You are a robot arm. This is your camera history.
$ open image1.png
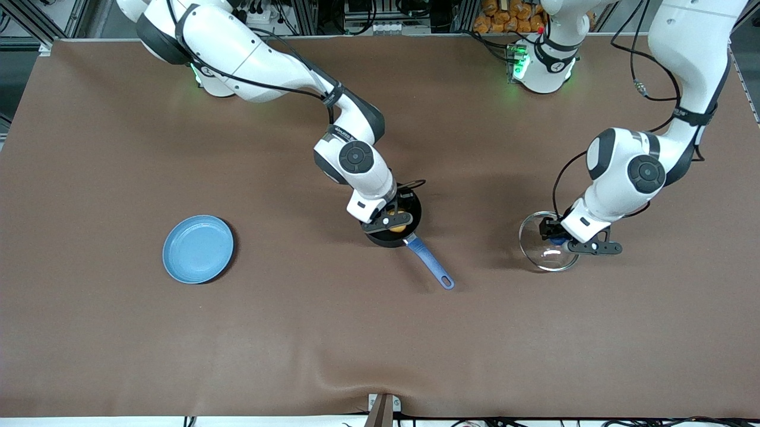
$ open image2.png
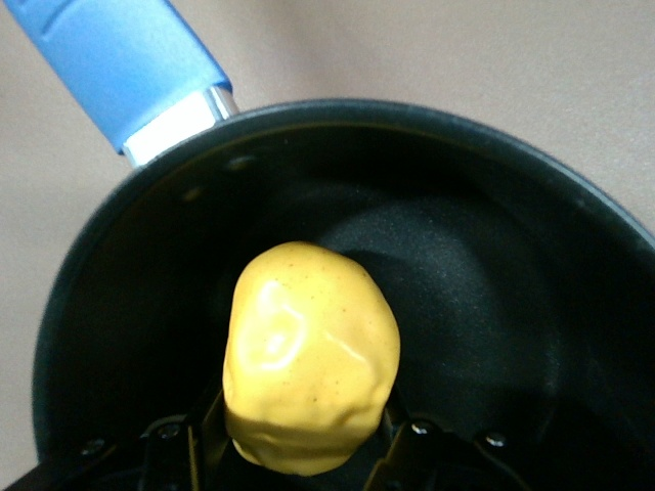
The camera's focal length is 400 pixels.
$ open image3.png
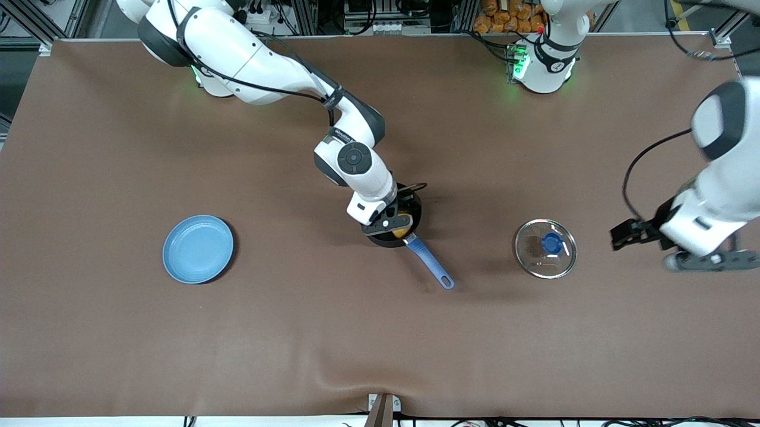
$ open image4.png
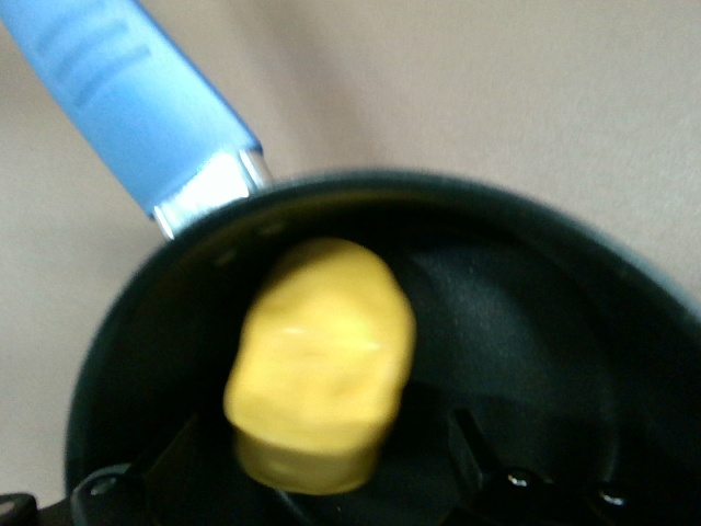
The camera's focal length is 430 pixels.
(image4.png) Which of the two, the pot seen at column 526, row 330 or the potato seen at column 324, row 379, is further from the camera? the pot
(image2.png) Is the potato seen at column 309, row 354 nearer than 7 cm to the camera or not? nope
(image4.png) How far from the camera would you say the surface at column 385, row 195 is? Roughly 8.6 cm from the viewpoint.
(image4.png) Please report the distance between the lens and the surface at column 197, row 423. Looks like 14.5 cm.
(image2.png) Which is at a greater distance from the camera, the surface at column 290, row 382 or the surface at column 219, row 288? the surface at column 219, row 288
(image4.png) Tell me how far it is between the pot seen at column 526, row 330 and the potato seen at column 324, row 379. About 8.2 cm, straight-line.
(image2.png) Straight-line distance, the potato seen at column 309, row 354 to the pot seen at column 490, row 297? Somewhere around 7.7 cm.
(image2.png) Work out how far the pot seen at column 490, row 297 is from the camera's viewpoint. I'd say 15.4 cm.
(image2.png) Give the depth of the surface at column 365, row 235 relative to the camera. Close to 16.3 cm.
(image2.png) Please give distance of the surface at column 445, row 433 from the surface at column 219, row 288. The distance is about 10.3 cm.
